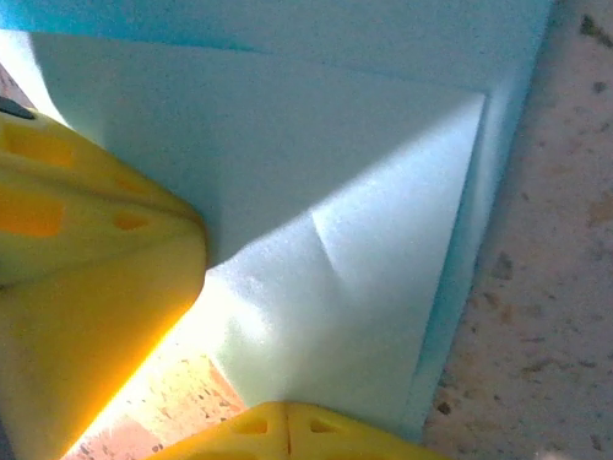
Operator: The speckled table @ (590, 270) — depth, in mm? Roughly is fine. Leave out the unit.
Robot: 60
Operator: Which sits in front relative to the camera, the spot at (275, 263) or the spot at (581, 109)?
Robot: spot at (581, 109)
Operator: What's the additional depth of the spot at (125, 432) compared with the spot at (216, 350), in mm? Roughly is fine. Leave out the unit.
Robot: 27
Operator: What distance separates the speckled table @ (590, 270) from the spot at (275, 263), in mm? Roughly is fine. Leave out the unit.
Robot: 44
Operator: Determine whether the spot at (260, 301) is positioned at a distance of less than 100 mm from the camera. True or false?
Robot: True
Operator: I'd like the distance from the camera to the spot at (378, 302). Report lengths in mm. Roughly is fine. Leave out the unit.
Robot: 73
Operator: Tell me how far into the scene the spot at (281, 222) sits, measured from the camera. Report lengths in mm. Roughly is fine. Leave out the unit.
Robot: 76
